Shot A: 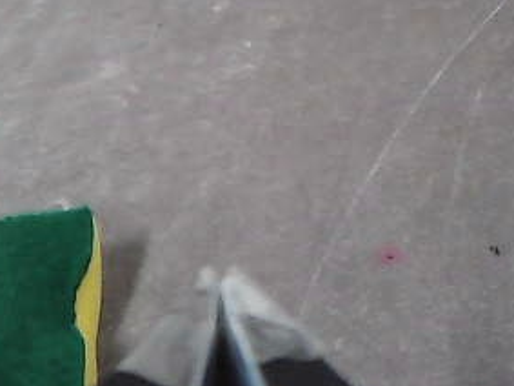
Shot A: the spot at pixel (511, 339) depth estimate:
27 centimeters
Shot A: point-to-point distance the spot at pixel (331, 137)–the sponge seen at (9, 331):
17 centimeters
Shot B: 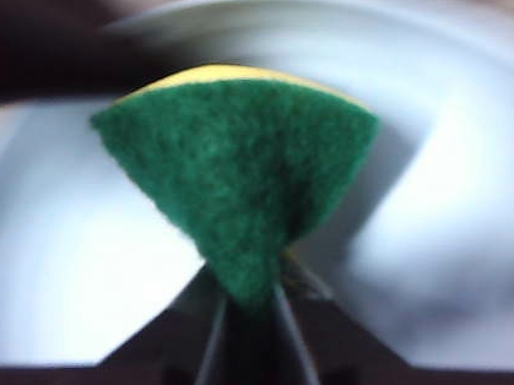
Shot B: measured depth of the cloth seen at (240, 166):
12 centimeters
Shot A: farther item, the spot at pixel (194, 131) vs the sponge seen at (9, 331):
The spot at pixel (194, 131)
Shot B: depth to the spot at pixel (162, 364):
8 centimeters
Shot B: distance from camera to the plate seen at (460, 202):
23 centimeters
